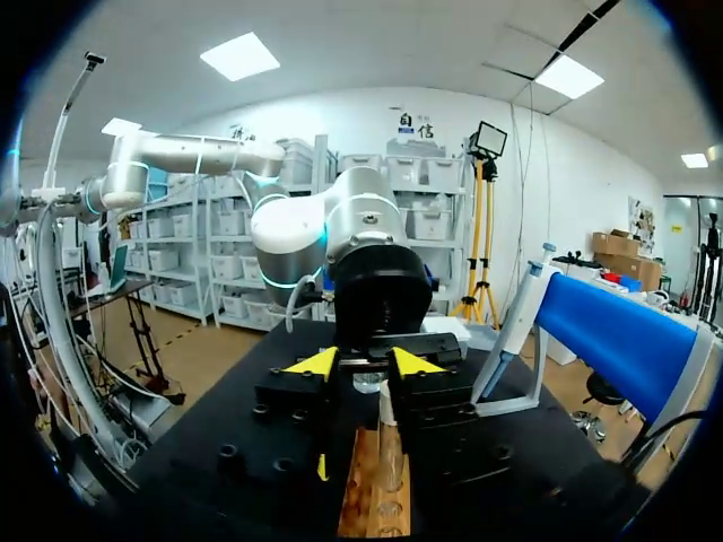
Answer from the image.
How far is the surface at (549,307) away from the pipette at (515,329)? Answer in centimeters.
5 cm
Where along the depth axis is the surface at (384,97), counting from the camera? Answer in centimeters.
209 cm
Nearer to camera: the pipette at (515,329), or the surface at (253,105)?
The pipette at (515,329)
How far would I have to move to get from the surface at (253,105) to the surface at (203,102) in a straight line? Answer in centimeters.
69 cm
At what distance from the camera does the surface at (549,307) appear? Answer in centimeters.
22 cm
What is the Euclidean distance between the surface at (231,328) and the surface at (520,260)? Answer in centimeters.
317 cm
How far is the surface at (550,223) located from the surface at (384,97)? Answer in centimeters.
233 cm
